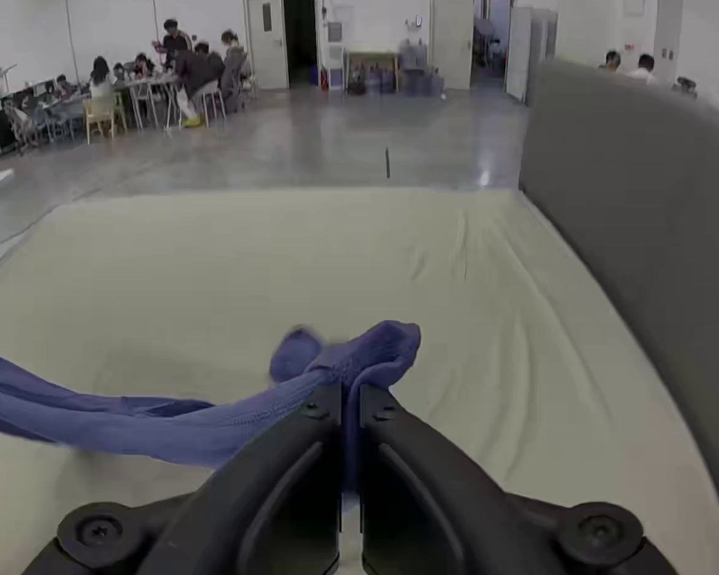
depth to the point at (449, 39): 5.6 metres
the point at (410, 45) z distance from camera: 5.3 metres
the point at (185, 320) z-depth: 0.7 metres
